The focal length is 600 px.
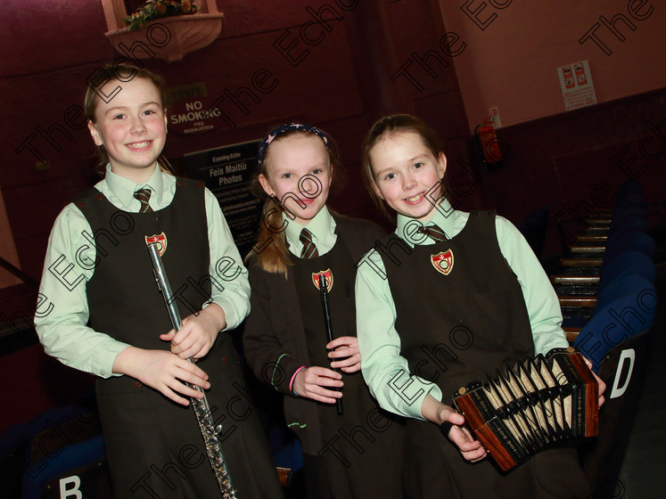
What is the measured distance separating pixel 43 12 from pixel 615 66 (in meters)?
5.10

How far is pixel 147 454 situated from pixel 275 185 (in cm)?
77

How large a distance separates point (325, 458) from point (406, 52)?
16.2 ft

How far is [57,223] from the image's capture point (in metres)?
1.38

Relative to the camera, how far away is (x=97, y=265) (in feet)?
4.45

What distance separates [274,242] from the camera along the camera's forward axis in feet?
5.48

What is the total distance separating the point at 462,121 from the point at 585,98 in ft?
3.79

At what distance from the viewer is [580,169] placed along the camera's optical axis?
573 centimetres

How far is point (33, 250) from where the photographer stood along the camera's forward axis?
4.86 metres

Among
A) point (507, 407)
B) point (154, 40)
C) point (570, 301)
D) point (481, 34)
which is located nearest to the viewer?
point (507, 407)

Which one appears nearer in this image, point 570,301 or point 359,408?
point 359,408

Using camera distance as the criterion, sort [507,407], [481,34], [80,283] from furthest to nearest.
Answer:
1. [481,34]
2. [80,283]
3. [507,407]

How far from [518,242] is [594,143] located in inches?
192

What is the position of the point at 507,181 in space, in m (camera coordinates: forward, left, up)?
(5.89, -1.72, 0.67)

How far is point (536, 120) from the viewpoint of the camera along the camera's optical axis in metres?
5.77

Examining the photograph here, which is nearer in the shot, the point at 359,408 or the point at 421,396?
the point at 421,396

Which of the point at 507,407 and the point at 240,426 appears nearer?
the point at 507,407

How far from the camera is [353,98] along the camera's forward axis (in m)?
5.74

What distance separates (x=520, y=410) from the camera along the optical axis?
1148 millimetres

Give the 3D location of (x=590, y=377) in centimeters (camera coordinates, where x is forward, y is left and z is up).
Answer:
(116, -50, -25)

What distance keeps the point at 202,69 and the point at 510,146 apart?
2.99 metres

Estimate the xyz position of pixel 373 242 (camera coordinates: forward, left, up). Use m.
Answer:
(1.64, -0.11, 0.02)

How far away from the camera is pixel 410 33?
5.77 meters
